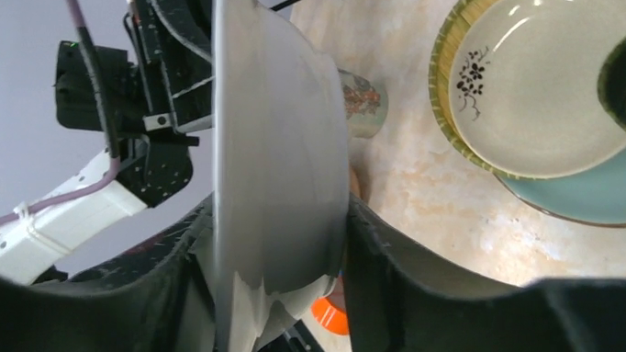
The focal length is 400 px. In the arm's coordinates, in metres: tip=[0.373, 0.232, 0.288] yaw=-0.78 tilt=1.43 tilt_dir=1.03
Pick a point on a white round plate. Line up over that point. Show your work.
White round plate: at (537, 125)
Going straight down, the gripper lands at: (615, 252)
Error right in the picture ≈ -0.012 m
Error up in the picture ≈ 0.096 m
Picture right, in the arm's axes = (cos(yaw), sin(yaw)) = (cos(-0.78), sin(-0.78)) = (0.711, -0.703)
Picture up, in the arm's axes = (-sin(yaw), cos(yaw)) = (0.703, 0.711)
Move = error right · picture right + error up · picture up = -0.012 · (0.711, -0.703) + 0.096 · (0.703, 0.711) = (0.059, 0.077) m
Target = tip + move = (0.373, 0.232) + (0.059, 0.077) = (0.432, 0.309) m
Distance to move = √(0.059² + 0.077²) = 0.097 m
Lined up before the move (within 0.02 m)? 0.097 ≥ 0.02, so no
